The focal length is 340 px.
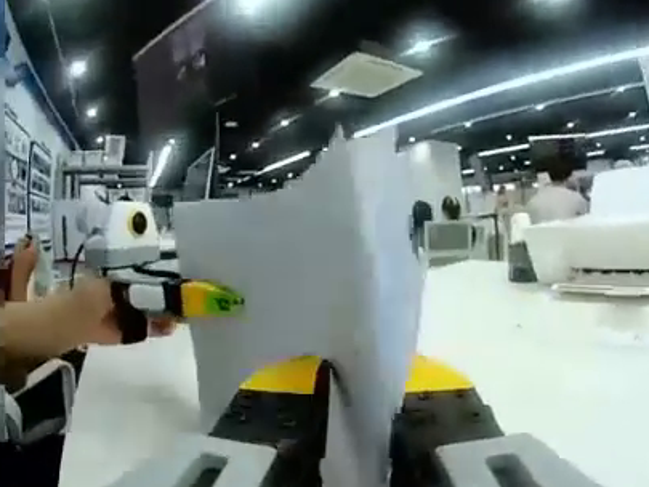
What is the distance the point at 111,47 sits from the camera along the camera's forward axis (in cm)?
224.4

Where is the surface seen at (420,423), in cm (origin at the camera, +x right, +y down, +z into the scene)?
(2.3, 4.7, 7.6)

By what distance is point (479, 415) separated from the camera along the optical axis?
74 mm

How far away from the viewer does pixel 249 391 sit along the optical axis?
0.09 metres

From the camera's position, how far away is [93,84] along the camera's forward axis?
106.03 inches

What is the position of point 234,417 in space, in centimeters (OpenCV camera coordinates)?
(-2.4, 4.6, 7.9)

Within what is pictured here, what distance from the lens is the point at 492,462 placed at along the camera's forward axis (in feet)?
0.18

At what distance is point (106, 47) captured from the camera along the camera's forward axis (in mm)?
2227

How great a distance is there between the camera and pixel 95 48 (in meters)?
2.20

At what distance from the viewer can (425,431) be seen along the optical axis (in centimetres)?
7.2

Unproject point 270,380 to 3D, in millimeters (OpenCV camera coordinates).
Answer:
(-18, 44, 101)

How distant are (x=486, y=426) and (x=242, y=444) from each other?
57mm

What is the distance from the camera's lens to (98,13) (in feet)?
5.93

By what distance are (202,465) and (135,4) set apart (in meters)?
2.96
